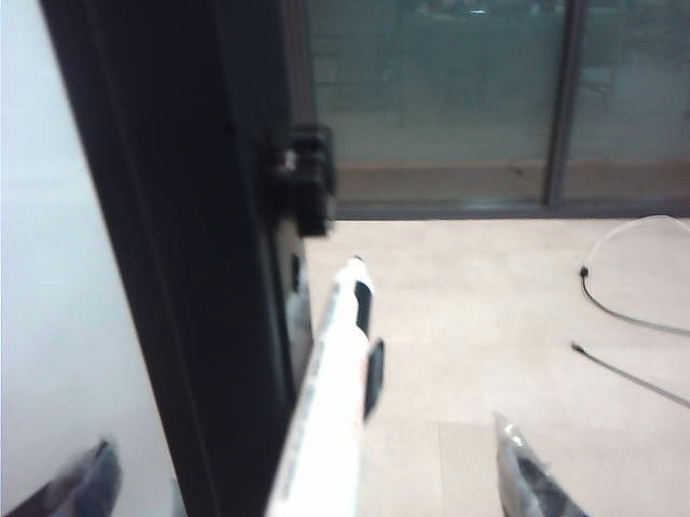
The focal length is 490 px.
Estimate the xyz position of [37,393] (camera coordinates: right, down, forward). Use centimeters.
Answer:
(-31.1, 13.6, 48.8)

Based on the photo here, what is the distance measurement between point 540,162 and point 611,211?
1.340 feet

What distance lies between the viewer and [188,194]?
8.3cm

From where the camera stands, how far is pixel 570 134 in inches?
77.73

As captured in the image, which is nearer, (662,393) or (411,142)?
(662,393)

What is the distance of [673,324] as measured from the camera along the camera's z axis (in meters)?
1.498

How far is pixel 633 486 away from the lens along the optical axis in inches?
39.85

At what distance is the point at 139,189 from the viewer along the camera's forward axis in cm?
8.4

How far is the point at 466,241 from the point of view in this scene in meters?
2.009

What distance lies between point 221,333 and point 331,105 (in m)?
1.927

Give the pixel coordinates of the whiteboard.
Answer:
[43, 269]

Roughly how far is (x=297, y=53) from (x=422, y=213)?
82.4 centimetres

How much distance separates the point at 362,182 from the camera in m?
2.073

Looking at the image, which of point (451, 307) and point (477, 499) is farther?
point (451, 307)

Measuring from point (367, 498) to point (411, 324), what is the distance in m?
0.608

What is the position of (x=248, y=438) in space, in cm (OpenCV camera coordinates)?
(-2.3, 4.0, 10.9)

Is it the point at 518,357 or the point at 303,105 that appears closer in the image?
the point at 518,357

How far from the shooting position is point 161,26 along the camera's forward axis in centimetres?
7.1

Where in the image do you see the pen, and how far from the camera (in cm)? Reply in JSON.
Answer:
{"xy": [329, 399], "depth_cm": 10.5}
